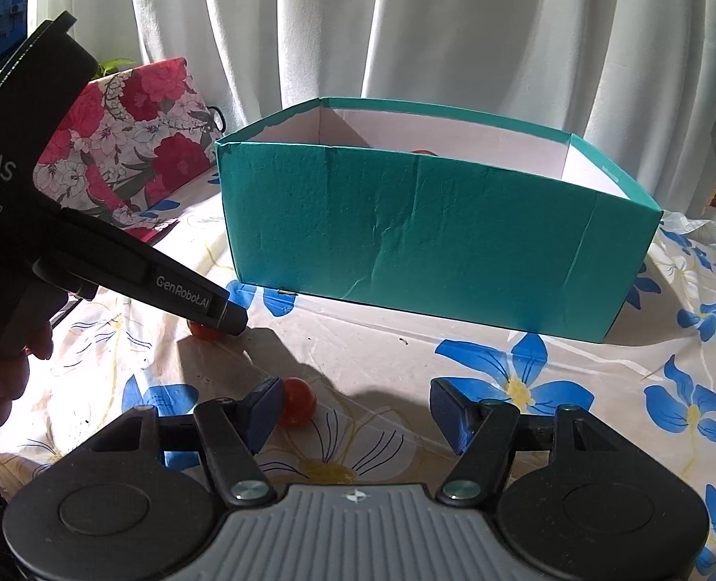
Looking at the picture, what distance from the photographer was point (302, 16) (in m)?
0.404

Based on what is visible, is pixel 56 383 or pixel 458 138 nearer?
pixel 56 383

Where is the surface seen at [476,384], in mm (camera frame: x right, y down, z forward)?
(69, 54, 196)

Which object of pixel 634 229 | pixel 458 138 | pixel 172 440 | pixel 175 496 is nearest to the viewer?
pixel 175 496

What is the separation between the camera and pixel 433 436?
6.70 inches

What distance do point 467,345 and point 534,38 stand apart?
454 millimetres

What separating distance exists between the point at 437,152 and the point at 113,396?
1.213 feet

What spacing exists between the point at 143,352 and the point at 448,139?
1.133 feet

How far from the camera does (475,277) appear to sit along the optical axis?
0.703 feet

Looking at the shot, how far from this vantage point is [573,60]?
36.0 centimetres

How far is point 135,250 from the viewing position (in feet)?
0.332

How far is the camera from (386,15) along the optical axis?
14.94 inches

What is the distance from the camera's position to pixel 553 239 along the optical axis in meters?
0.185

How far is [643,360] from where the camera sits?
20.4 centimetres

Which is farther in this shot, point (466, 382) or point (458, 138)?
point (458, 138)

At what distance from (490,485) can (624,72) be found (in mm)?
568

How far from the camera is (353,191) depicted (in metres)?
0.198

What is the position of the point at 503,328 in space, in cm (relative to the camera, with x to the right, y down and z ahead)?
(10.0, 2.6, 23.3)

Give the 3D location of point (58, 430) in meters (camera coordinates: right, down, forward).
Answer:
(-0.182, 0.084, 0.149)

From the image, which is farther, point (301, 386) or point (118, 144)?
point (118, 144)

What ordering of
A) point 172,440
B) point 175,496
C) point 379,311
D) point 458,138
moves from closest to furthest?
point 175,496 < point 172,440 < point 379,311 < point 458,138

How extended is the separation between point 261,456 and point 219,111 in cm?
61.9

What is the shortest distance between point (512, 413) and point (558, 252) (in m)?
0.140
